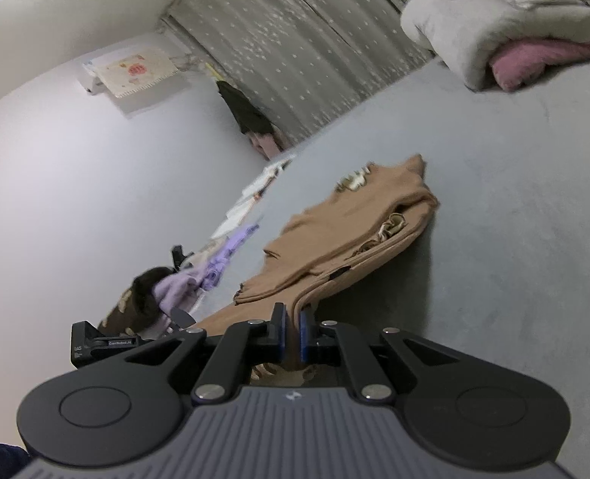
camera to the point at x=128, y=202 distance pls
~178.3 cm
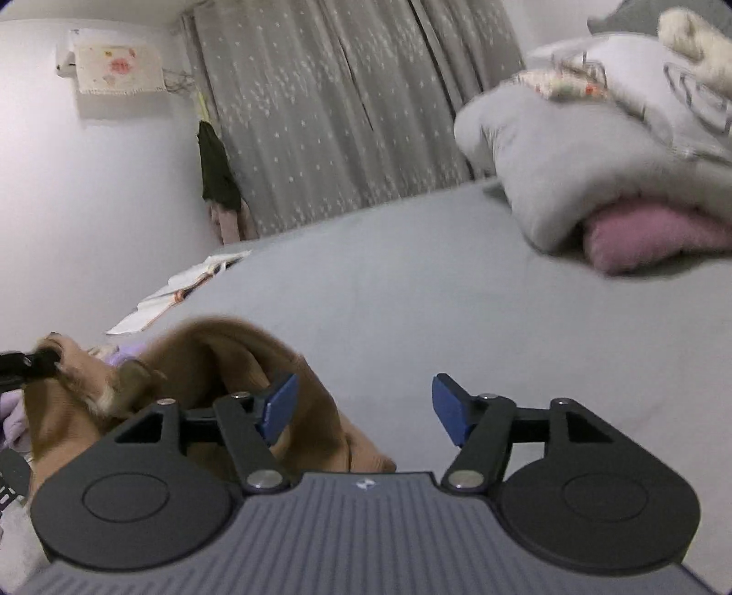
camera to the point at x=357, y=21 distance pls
~176.4 cm
